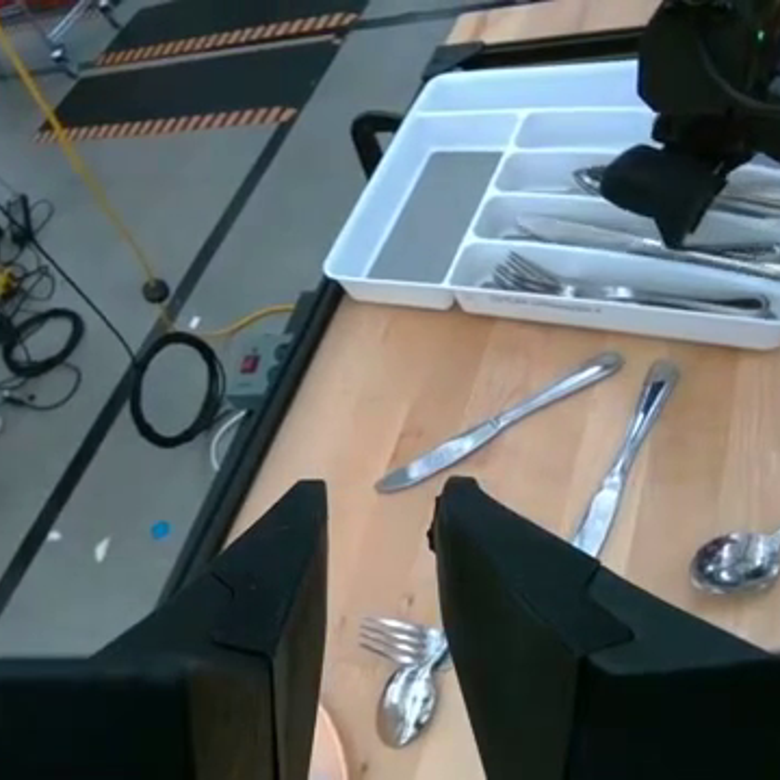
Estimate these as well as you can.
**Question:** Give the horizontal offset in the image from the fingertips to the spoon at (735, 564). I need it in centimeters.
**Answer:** 23.8 cm right

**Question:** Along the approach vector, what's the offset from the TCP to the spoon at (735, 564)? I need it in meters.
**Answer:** 0.264 m

